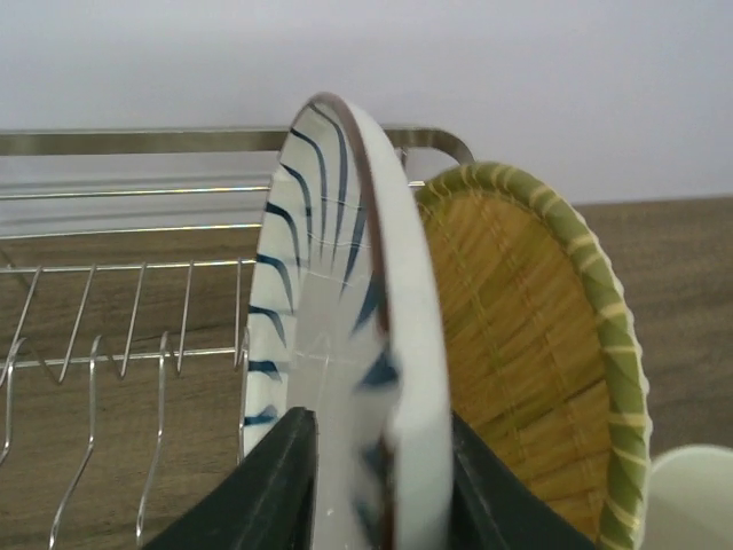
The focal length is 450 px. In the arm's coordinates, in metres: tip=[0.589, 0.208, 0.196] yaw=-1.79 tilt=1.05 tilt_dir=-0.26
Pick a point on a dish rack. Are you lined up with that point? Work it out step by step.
Dish rack: at (26, 350)
Going straight down, the gripper lands at: (371, 436)
Offset right in the picture ~ -0.198 m
Offset up in the picture ~ 0.088 m
Picture right, in the arm's axes = (cos(yaw), sin(yaw)) = (cos(-1.79), sin(-1.79)) = (-0.217, -0.976)
Picture up, in the arm's axes = (-sin(yaw), cos(yaw)) = (0.976, -0.217)
Move = offset right * picture right + offset up * picture up = -0.198 * (-0.217, -0.976) + 0.088 * (0.976, -0.217) = (0.129, 0.174) m
New position = tip + move = (0.589, 0.208) + (0.129, 0.174) = (0.718, 0.382) m
Distance to move = sqrt(0.129**2 + 0.174**2) = 0.217 m
Lined up (within 0.02 m)? 0.217 >= 0.02, so no
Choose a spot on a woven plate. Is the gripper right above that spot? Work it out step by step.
Woven plate: at (548, 383)
Going straight down, the gripper lands at: (371, 436)
Offset right in the picture ~ 0.053 m
Offset up in the picture ~ 0.023 m
Picture right, in the arm's axes = (cos(yaw), sin(yaw)) = (cos(-1.79), sin(-1.79)) = (-0.217, -0.976)
Picture up, in the arm's axes = (-sin(yaw), cos(yaw)) = (0.976, -0.217)
Move = offset right * picture right + offset up * picture up = 0.053 * (-0.217, -0.976) + 0.023 * (0.976, -0.217) = (0.011, -0.057) m
New position = tip + move = (0.589, 0.208) + (0.011, -0.057) = (0.600, 0.151) m
Distance to move = sqrt(0.011**2 + (-0.057)**2) = 0.058 m
Lined up (within 0.02 m)? 0.058 >= 0.02, so no
